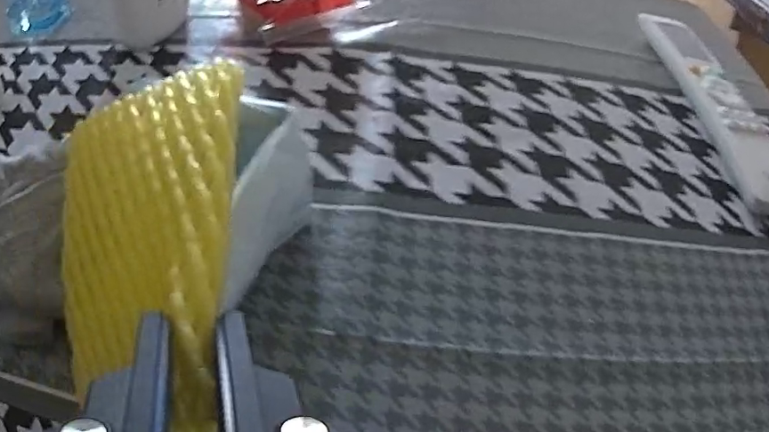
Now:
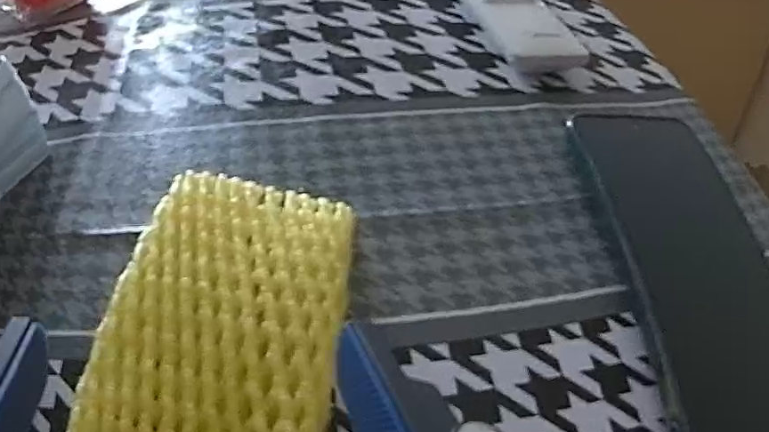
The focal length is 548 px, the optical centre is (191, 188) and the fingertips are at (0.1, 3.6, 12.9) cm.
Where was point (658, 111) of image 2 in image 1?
out of view
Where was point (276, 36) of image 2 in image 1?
[541, 120]
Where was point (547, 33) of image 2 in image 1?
out of view
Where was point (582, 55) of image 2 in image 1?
out of view
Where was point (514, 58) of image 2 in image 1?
[753, 199]
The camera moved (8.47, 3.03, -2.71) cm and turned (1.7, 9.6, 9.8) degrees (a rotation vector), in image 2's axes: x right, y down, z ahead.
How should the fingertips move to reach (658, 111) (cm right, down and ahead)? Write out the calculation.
In image 1: out of view, so can't triangulate
Depth by eye: about 20.4 cm
Right of the camera: about 24.2 cm
Down from the camera: about -4.0 cm
From the fingertips = (right, down, depth) - fingertips = (24.2, -4.0, 20.4) - (0.1, 3.6, 12.9) = (24.1, -7.6, 7.5) cm
Is that point where the fingertips would close? no
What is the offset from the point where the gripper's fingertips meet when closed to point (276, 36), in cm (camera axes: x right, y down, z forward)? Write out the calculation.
In image 1: (541, 120)
Lens distortion: too large to triangulate
Depth by eye: about 29.5 cm
Right of the camera: about 4.8 cm
Down from the camera: about -8.5 cm
From the fingertips = (right, down, depth) - fingertips = (4.8, -8.5, 29.5) - (0.1, 3.6, 12.9) = (4.7, -12.1, 16.6) cm
Is that point where the fingertips would close? no
